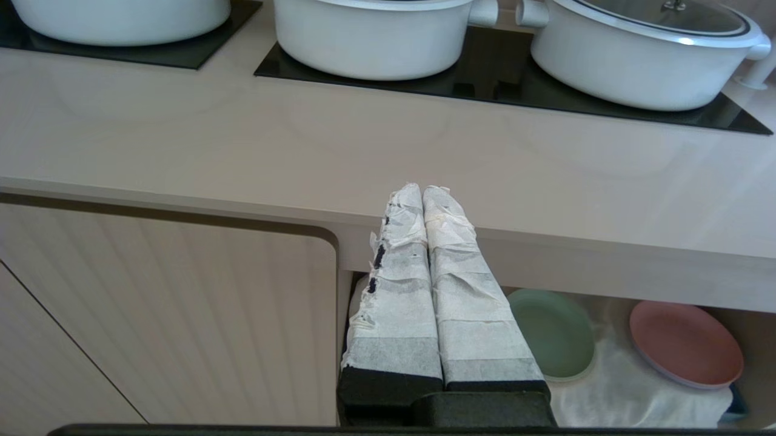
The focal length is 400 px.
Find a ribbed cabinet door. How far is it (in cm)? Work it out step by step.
Pixel: (170, 314)
Endpoints: (48, 310), (334, 337)
Span in pixels = √((334 - 48)² + (337 - 310)²) = 287 px
Actual span ≈ 40.3 cm
Distance = focal length × actual span / span in pixels = 400 × 40.3 / 287 = 56.2 cm
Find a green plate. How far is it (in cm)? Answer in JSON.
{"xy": [554, 333], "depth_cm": 79.5}
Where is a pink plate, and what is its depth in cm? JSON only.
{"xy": [685, 343], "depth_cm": 79.7}
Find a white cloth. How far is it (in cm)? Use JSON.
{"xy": [625, 393], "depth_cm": 73.6}
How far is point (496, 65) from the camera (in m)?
0.677
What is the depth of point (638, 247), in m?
0.403
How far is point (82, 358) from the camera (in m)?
0.642
